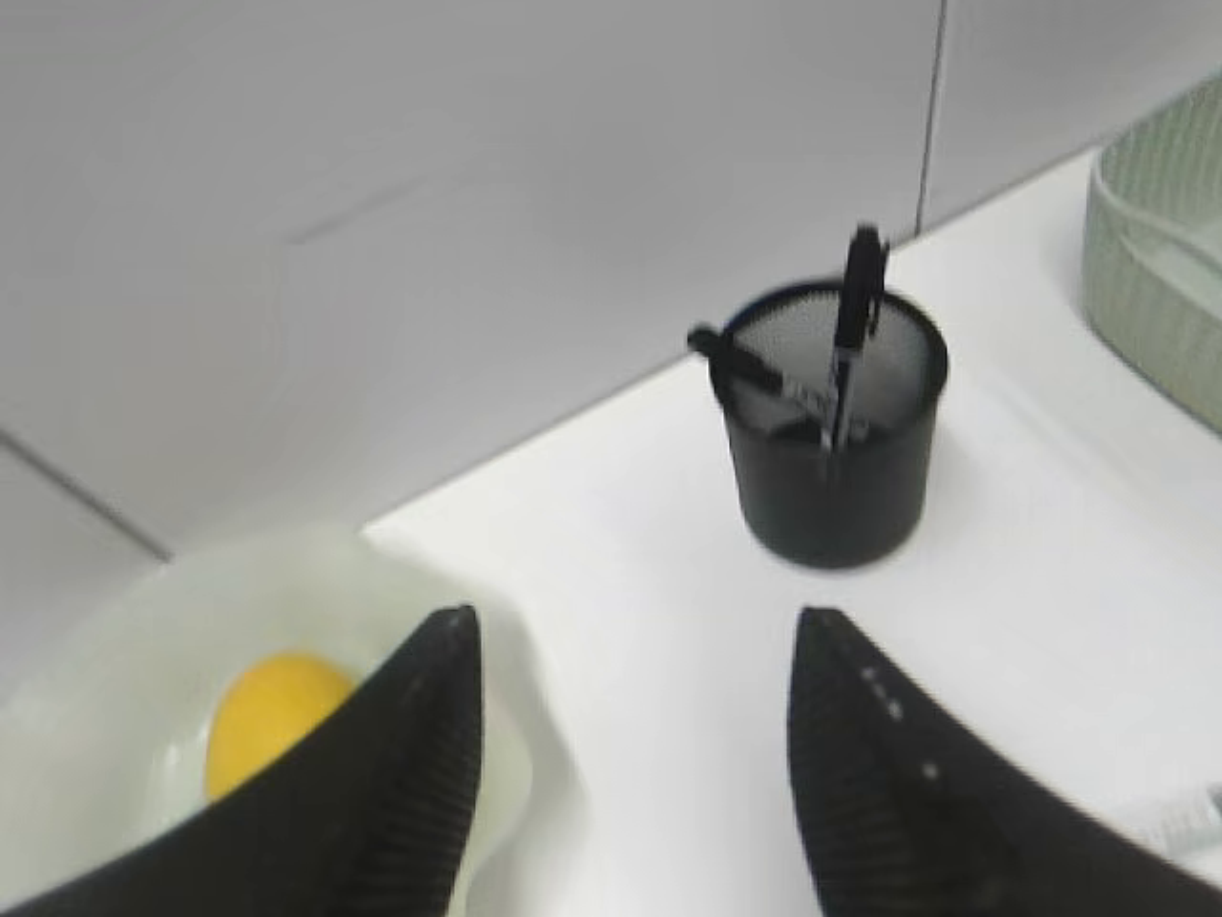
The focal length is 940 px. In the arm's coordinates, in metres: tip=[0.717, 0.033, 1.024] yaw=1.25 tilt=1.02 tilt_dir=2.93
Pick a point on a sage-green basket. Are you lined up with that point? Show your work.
Sage-green basket: at (1152, 258)
Spot straight below the gripper: below the picture
Error right in the picture ~ 0.176 m
Error up in the picture ~ 0.225 m
Picture right, in the arm's axes = (cos(yaw), sin(yaw)) = (cos(1.25), sin(1.25)) = (0.315, 0.949)
Picture up, in the arm's axes = (-sin(yaw), cos(yaw)) = (-0.949, 0.315)
Move = error right * picture right + error up * picture up = 0.176 * (0.315, 0.949) + 0.225 * (-0.949, 0.315) = (-0.158, 0.238) m
Goal = tip + move = (0.717, 0.033) + (-0.158, 0.238) = (0.559, 0.271) m
Distance to move = sqrt((-0.158)**2 + 0.238**2) = 0.286 m
Lined up (within 0.02 m)? 0.286 >= 0.02, so no
